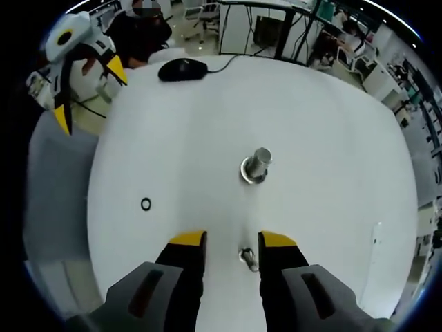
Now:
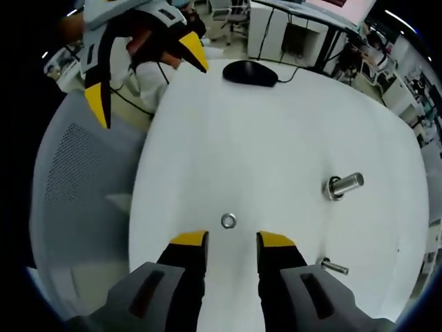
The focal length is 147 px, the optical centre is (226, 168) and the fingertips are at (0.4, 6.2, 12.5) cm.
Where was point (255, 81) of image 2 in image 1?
[187, 76]
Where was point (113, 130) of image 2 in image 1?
[73, 137]
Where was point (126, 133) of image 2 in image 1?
[82, 138]
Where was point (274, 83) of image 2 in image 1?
[204, 74]
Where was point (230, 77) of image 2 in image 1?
[164, 77]
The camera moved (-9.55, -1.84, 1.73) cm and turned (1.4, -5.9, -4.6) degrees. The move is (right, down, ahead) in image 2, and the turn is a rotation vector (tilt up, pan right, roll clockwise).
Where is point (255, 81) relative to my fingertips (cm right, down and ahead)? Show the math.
In image 1: (187, 76)
Lens distortion: too large to triangulate
Depth by eye ≈ 23.8 cm
Right of the camera ≈ 5.6 cm
Down from the camera ≈ -16.5 cm
From the fingertips = (right, down, depth) - fingertips = (5.6, -16.5, 23.8) - (0.4, 6.2, 12.5) = (5.2, -22.7, 11.3) cm
Between the fingers? no
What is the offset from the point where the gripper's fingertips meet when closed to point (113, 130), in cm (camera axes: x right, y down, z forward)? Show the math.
In image 1: (73, 137)
Lens distortion: too large to triangulate
Depth by eye ≈ 17.1 cm
Right of the camera ≈ -17.3 cm
Down from the camera ≈ -5.9 cm
From the fingertips = (right, down, depth) - fingertips = (-17.3, -5.9, 17.1) - (0.4, 6.2, 12.5) = (-17.7, -12.1, 4.6) cm
Between the fingers? no
